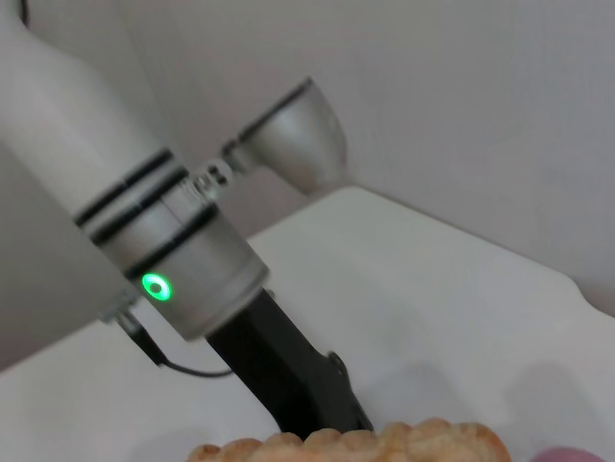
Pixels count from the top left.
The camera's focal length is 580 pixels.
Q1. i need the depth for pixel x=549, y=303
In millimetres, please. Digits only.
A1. 525

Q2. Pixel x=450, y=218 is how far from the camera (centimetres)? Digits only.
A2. 66.6

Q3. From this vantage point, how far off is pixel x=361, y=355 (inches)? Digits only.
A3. 20.9

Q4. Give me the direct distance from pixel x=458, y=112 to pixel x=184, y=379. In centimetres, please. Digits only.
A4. 36.9

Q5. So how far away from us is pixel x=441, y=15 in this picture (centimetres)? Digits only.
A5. 51.8

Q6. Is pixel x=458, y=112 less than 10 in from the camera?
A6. no

